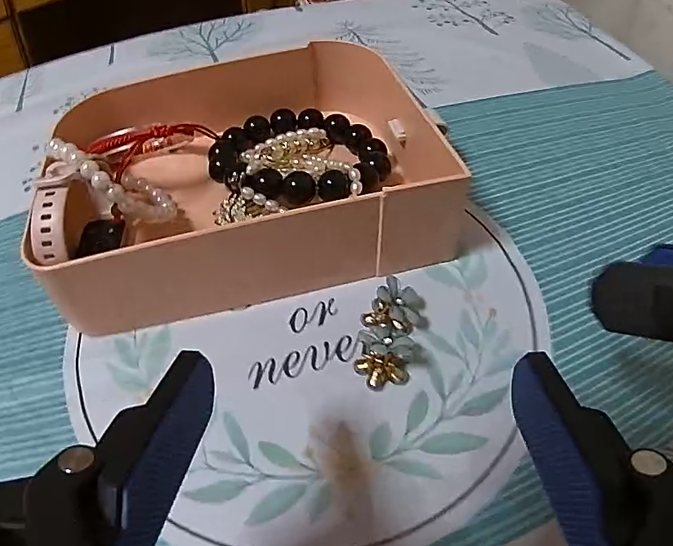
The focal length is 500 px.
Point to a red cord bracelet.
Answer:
(140, 144)

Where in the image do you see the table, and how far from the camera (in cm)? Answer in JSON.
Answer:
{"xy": [646, 184], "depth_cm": 25.0}

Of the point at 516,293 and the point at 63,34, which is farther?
the point at 63,34

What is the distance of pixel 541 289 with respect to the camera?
0.684ft

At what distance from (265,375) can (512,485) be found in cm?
9.9

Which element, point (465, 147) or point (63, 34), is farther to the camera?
point (63, 34)

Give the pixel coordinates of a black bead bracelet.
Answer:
(299, 164)

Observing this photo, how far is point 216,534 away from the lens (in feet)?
0.490

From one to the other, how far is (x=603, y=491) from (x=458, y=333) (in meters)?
0.130

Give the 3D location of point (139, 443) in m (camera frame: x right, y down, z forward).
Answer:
(-0.036, 0.032, 0.083)

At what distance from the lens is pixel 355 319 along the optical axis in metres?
0.203

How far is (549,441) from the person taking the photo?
0.300ft

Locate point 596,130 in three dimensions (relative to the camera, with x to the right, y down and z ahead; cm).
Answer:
(16.8, -9.0, 28.4)

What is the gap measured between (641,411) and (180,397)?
171 millimetres

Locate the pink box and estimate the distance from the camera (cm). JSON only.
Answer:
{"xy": [229, 262], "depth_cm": 18.6}

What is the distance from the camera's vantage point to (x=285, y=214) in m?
0.175

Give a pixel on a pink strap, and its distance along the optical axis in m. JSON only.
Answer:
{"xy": [50, 225], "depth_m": 0.170}

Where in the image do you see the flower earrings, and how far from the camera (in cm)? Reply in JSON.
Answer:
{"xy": [389, 344], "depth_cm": 19.5}

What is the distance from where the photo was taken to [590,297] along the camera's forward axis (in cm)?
12.2

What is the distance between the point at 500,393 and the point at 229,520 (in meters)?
0.108

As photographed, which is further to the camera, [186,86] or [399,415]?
[186,86]

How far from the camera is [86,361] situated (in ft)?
0.627

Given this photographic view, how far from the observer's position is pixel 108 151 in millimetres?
220
